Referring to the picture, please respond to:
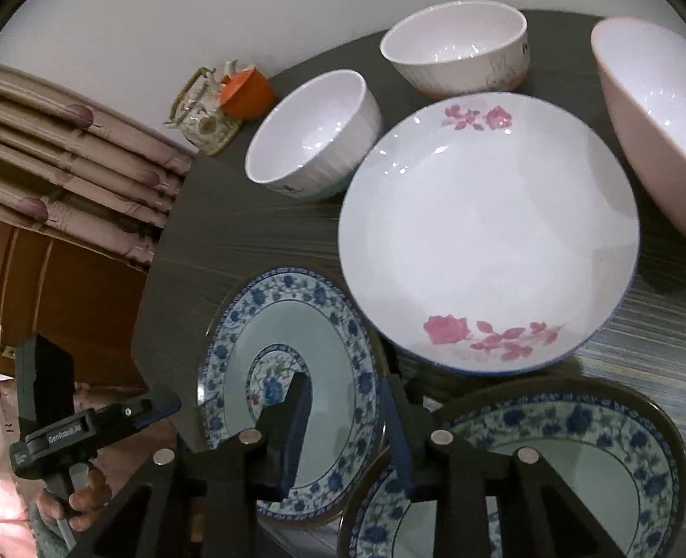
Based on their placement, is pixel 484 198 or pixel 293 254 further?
pixel 293 254

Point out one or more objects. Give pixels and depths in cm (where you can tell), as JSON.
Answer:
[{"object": "patterned teapot", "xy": [203, 113], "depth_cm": 38.5}, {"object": "pink bowl", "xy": [668, 132]}, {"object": "blue-and-white floral plate", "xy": [330, 317], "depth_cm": 18.8}]

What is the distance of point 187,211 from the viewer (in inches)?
17.74

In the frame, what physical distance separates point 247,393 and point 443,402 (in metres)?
0.16

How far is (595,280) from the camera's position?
0.10 metres

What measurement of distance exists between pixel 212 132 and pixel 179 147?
0.58 m

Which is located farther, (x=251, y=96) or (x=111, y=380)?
(x=111, y=380)

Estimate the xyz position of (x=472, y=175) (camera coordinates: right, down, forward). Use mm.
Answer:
(81, -67, 165)

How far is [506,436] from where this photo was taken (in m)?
0.10

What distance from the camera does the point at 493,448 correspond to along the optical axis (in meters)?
0.11

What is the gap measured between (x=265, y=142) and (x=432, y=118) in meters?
0.14

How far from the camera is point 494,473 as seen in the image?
5.7 cm

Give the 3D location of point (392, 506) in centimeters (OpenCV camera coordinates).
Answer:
(2.6, 12.0, 12.0)

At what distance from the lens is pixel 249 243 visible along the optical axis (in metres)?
0.29

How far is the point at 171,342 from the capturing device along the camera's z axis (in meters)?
0.35

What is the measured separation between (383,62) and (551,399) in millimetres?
358

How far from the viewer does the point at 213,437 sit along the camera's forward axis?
0.22 m

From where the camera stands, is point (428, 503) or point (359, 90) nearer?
point (428, 503)
